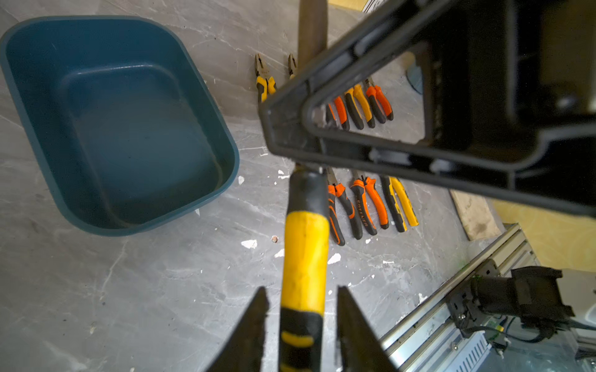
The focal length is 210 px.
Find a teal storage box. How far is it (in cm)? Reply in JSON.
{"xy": [203, 105], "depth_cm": 28.7}
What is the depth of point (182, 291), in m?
0.244
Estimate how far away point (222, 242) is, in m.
0.278
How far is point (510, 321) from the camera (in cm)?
42.3
